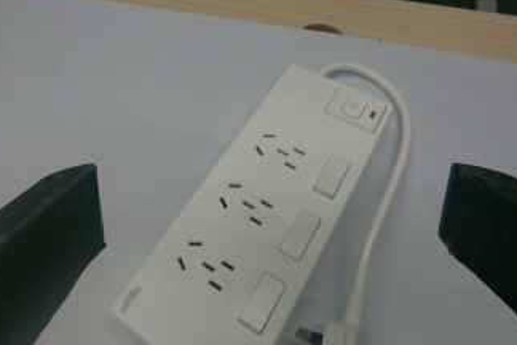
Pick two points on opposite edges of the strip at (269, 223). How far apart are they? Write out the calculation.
Physical size ≈ 8.3 cm
Endpoints: (207, 178), (316, 258)
Size in pixels = √((316 − 207)² + (258 − 178)²) = 135 px
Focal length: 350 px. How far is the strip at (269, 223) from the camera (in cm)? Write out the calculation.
Distance = focal length × physical size / size in pixels = 350 × 8.3 / 135 = 21.5 cm
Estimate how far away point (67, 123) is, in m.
0.286
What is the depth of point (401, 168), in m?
0.231
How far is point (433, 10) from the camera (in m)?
0.361
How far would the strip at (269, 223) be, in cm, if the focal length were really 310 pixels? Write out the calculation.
Distance = focal length × physical size / size in pixels = 310 × 8.3 / 135 = 19.1 cm
